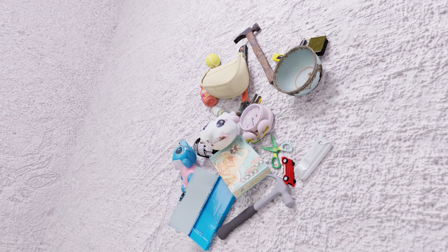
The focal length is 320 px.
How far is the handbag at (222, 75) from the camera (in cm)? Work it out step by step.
Edges: (200, 81), (249, 80)
Actual span across the line of sight ≈ 19.4 cm
Span in the image = √((249 - 200)² + (81 - 80)²) = 49 px
Distance from the camera = focal length × actual span / span in the image = 320 × 19.4 / 49 = 126.7 cm
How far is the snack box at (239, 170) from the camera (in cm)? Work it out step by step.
Edges: (226, 147), (254, 185)
Actual span across the line of sight ≈ 15.9 cm
Span in the image = √((254 - 226)² + (185 - 147)²) = 47 px
Distance from the camera = focal length × actual span / span in the image = 320 × 15.9 / 47 = 108.3 cm
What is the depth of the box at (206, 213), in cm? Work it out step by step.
Edges: (219, 176), (188, 236)
Actual span across the line of sight ≈ 23.7 cm
Span in the image = √((219 - 188)² + (236 - 176)²) = 68 px
Distance from the camera = focal length × actual span / span in the image = 320 × 23.7 / 68 = 111.5 cm
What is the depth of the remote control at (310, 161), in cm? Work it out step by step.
Edges: (327, 140), (297, 177)
Actual span across the line of sight ≈ 13.4 cm
Span in the image = √((327 - 297)² + (177 - 140)²) = 48 px
Distance from the camera = focal length × actual span / span in the image = 320 × 13.4 / 48 = 89.3 cm
